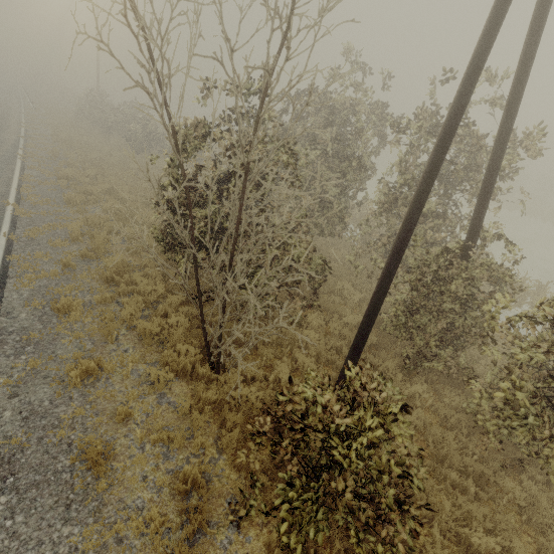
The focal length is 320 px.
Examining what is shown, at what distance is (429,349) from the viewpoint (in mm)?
7882

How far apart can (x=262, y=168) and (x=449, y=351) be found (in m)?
6.24

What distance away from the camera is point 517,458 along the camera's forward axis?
621 cm

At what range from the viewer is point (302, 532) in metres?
4.05

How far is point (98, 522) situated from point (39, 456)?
151 centimetres

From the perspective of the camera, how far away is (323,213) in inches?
475

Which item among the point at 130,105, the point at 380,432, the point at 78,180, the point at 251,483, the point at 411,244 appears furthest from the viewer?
the point at 130,105

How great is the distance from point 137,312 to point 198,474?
15.0 feet

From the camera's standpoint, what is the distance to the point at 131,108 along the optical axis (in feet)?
106

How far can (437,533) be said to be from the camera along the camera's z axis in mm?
5110

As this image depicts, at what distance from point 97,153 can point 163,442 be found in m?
22.2

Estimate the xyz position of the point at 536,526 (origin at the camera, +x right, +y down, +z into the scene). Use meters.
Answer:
(4.61, 4.41, 5.71)

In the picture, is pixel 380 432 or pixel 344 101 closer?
pixel 380 432

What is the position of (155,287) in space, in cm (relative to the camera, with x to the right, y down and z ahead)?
(-364, 28, 992)

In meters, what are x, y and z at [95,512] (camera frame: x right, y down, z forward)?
(-2.57, 3.33, 4.87)

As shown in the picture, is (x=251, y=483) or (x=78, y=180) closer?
(x=251, y=483)

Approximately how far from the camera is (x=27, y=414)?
5953mm

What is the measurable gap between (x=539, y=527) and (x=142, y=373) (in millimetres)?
7869

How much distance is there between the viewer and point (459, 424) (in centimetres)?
712

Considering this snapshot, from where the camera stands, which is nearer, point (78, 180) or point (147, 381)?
point (147, 381)

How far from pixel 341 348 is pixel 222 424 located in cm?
391

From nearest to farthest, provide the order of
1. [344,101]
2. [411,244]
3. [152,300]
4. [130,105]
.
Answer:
[152,300]
[411,244]
[344,101]
[130,105]

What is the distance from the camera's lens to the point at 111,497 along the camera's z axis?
5.05 metres
